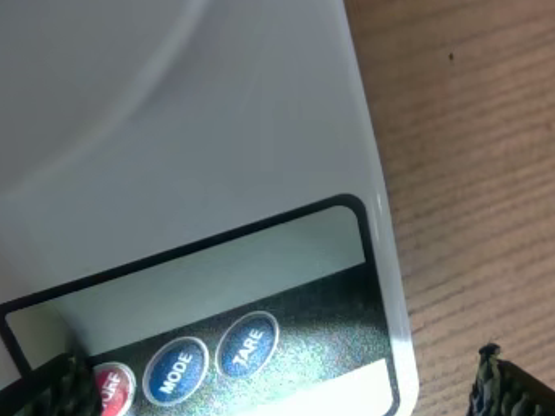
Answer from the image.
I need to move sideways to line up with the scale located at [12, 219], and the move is 0.043 m left.
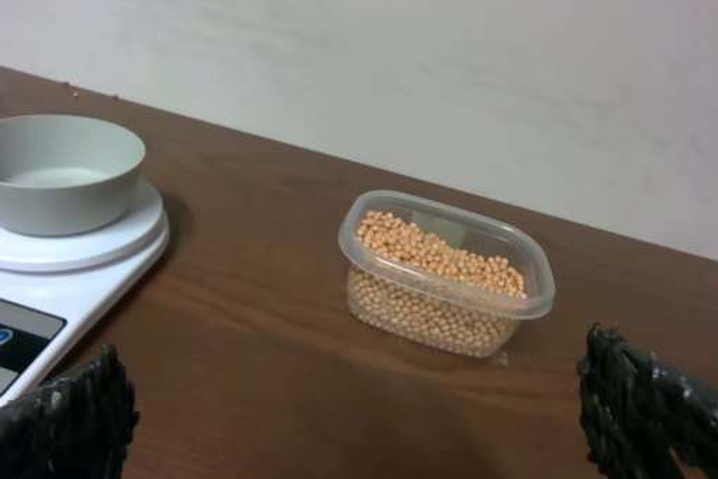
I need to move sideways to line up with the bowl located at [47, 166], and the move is 0.240 m left.
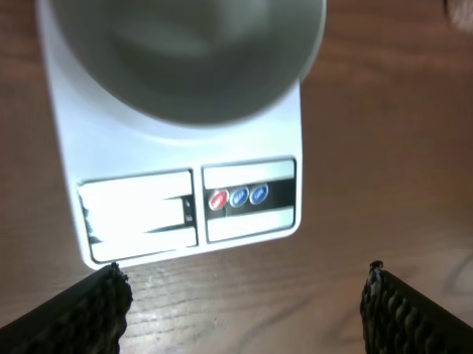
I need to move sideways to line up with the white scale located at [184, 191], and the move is 0.041 m left.
